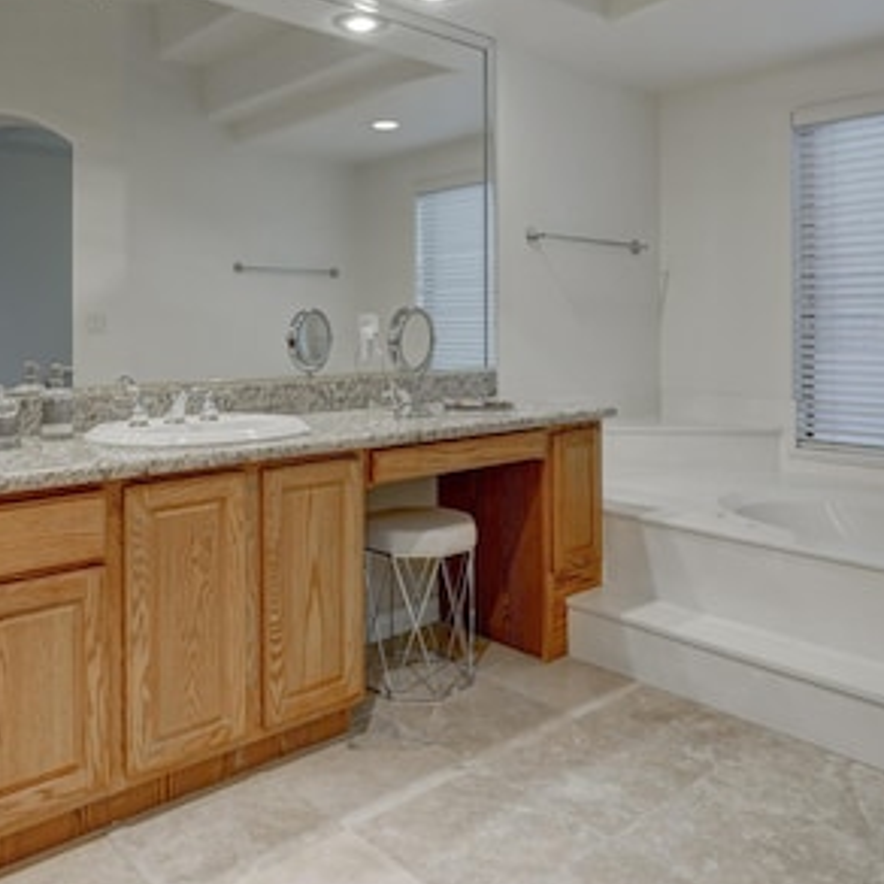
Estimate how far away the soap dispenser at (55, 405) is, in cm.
216.8
